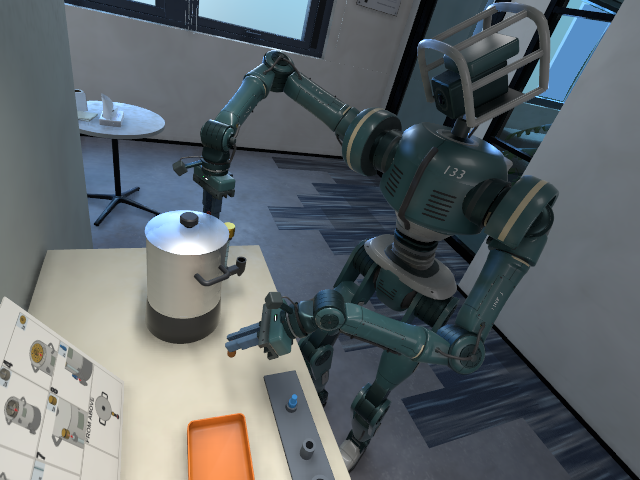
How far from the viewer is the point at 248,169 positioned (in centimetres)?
363.1

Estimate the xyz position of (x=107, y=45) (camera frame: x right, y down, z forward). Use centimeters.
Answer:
(-177.4, -162.4, 304.9)

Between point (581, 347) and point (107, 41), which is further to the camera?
point (107, 41)

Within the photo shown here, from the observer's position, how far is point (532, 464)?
1.707 metres

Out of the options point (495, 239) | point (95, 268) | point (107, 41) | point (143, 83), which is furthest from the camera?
point (143, 83)

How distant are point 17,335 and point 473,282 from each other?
8.527ft

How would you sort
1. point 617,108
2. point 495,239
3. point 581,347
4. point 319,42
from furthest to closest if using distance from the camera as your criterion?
1. point 319,42
2. point 581,347
3. point 617,108
4. point 495,239

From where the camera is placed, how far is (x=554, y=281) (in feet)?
6.887

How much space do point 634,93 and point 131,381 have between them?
2.353 meters

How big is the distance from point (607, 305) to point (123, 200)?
298.3 cm

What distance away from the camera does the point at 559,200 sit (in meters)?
2.066

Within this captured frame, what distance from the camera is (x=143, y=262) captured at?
1.074 meters

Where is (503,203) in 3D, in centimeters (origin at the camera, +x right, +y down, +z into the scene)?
(37.0, -7.4, 73.7)

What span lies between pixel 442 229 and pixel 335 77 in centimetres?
349.1

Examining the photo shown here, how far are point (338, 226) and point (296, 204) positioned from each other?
0.445 meters

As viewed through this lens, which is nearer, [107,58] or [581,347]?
[581,347]

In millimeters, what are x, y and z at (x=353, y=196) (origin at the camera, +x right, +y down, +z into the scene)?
(339, -440, 3696)

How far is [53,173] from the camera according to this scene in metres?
1.144

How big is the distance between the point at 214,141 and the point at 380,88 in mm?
3785

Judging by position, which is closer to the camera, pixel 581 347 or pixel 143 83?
pixel 581 347

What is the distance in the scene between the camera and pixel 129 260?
3.501ft

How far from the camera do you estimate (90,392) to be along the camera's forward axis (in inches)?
25.49

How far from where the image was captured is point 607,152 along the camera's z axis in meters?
1.847
